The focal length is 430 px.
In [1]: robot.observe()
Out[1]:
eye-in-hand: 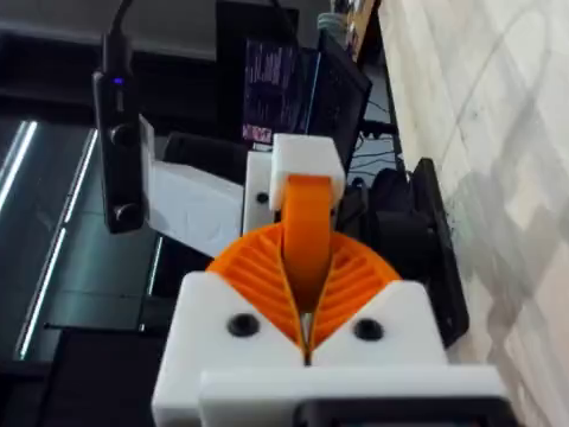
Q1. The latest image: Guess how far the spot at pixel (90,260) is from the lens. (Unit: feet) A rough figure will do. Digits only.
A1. 10

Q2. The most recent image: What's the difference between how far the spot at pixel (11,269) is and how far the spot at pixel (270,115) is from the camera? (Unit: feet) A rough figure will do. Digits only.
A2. 5

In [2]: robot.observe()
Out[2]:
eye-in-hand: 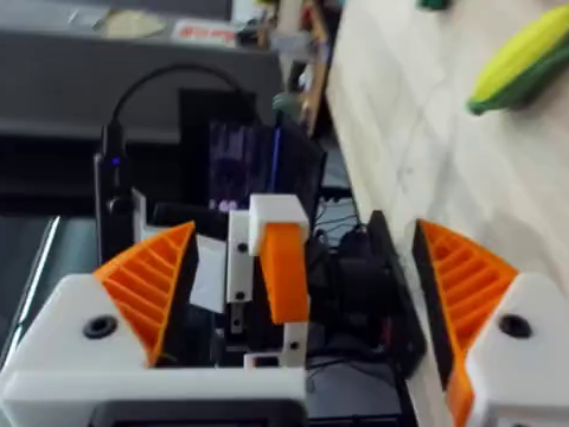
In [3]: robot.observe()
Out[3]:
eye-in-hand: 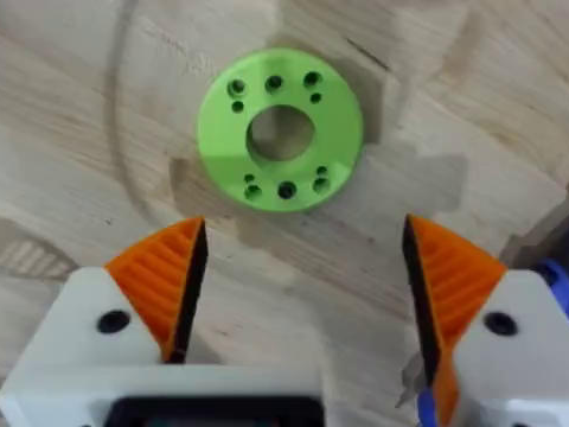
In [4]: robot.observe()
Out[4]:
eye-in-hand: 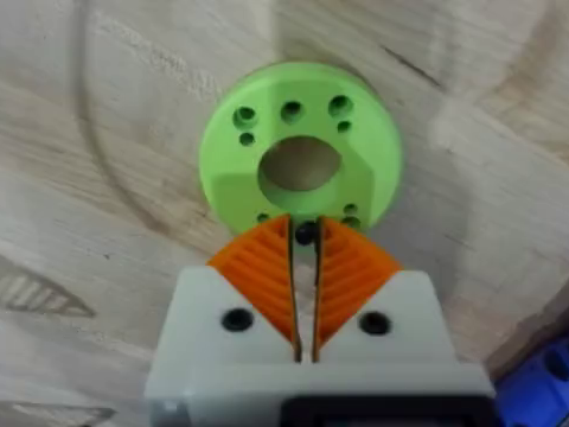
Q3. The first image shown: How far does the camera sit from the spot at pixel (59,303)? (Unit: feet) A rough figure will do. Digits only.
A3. 9

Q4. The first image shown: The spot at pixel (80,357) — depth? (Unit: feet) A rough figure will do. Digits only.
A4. 6

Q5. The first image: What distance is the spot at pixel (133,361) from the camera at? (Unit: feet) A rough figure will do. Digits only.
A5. 6

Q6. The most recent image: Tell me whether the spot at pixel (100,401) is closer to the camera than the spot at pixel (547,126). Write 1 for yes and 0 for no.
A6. 0

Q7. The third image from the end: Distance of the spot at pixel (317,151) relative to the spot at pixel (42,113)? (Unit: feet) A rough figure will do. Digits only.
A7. 9

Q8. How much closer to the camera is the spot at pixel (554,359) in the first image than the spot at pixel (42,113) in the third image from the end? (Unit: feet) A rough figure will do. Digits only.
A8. 9

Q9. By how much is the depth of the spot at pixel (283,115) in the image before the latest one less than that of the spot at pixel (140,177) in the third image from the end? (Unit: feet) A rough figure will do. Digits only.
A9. 10

